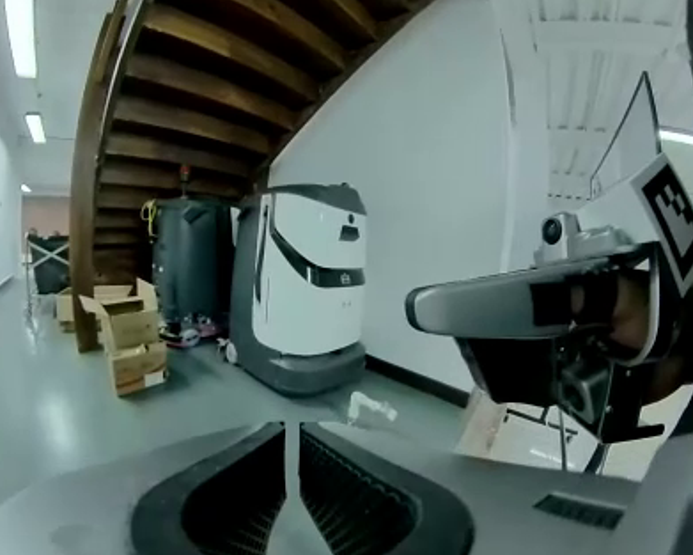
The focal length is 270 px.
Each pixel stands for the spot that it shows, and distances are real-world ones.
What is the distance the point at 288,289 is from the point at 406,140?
42.10 inches

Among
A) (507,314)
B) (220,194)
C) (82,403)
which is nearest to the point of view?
(507,314)

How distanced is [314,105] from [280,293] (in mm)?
1423

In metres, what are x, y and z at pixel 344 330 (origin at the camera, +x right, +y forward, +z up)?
(-0.005, 1.396, -0.280)

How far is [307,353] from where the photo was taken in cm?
125.9

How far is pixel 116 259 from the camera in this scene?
2058 millimetres

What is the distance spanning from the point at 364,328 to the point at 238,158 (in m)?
1.65

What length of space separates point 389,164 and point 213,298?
4.925 ft

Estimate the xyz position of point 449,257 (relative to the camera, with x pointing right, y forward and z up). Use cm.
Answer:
(53.6, 139.2, 10.3)

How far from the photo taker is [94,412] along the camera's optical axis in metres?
0.77

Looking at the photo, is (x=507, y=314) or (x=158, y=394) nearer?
(x=507, y=314)

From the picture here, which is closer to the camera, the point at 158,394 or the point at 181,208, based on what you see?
the point at 158,394

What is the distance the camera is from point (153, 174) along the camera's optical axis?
1.60m

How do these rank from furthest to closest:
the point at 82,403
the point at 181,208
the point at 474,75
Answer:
the point at 181,208 > the point at 474,75 > the point at 82,403

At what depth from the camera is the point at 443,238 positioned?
140.0cm

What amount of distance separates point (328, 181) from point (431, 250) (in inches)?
33.34

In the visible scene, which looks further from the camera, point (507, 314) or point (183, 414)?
point (183, 414)

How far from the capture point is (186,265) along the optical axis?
159.1 cm

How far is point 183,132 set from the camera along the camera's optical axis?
1401mm

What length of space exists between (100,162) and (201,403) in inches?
63.94

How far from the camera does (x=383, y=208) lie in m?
1.58

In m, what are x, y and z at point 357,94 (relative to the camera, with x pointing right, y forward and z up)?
(0.109, 1.605, 1.203)

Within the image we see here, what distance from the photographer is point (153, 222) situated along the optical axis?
1.56 m
